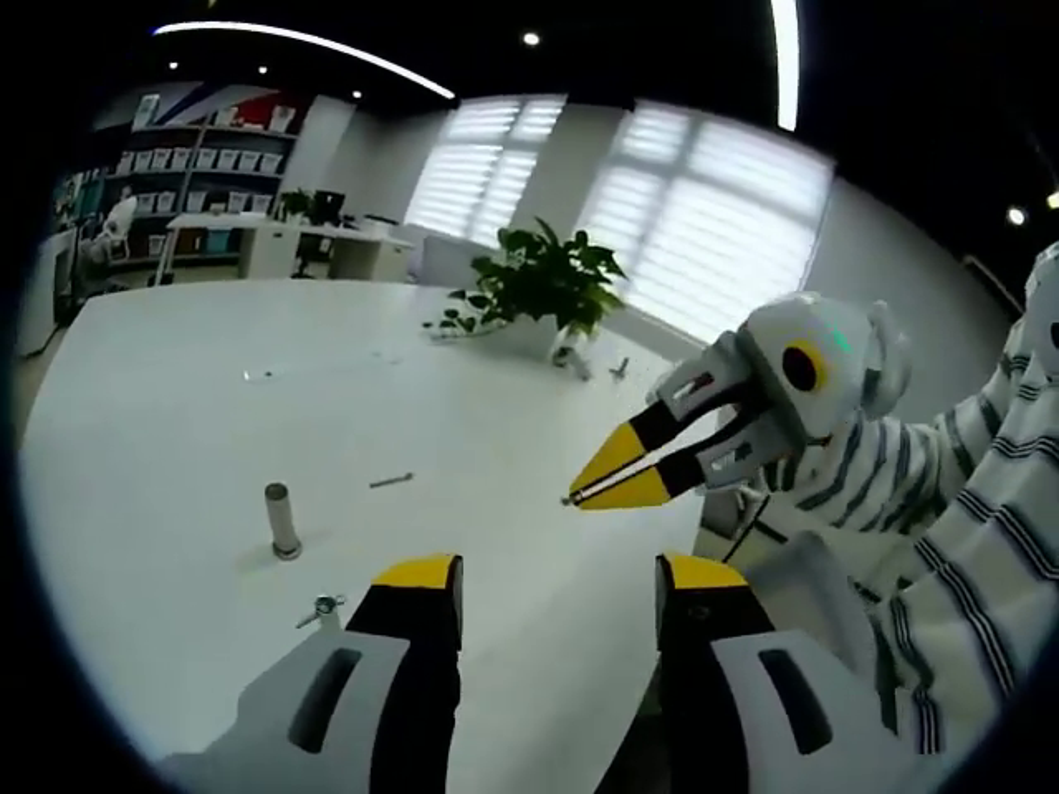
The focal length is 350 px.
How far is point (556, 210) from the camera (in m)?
2.619
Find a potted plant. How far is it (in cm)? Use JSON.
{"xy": [546, 288], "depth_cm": 84.7}
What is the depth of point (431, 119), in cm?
333.7
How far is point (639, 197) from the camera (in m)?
2.298
